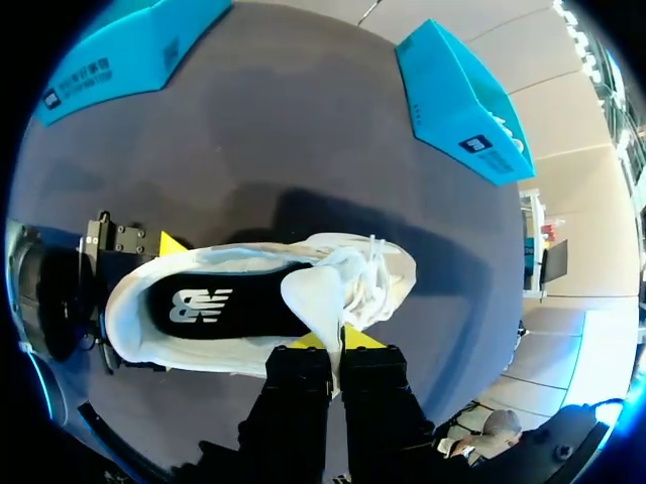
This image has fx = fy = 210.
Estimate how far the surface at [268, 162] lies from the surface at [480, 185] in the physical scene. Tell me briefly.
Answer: Best guess: 48.3 cm.
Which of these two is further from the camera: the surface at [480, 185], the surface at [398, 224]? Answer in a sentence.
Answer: The surface at [480, 185] is further away.
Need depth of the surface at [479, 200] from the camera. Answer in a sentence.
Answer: It's roughly 41.3 cm from the lens.
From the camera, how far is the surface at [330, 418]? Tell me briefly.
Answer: 23.1 cm or so.
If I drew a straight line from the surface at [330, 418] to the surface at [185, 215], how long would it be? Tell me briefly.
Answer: Around 31.9 cm.
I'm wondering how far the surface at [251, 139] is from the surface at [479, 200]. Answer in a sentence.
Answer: That's roughly 48.2 cm.
